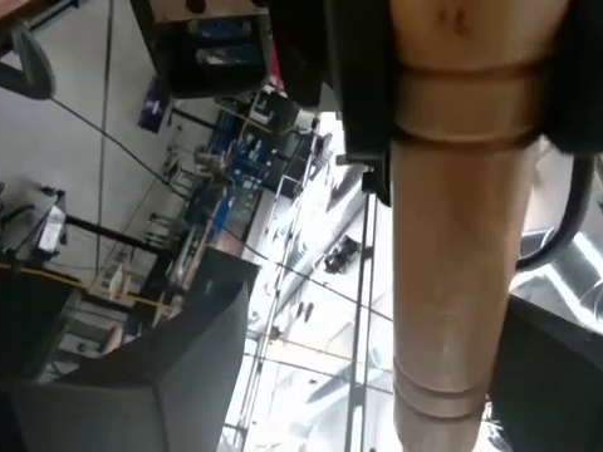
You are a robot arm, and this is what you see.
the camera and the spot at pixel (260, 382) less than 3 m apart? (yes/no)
no
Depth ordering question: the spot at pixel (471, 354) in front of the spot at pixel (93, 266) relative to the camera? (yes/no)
yes
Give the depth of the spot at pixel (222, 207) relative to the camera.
5.71 m
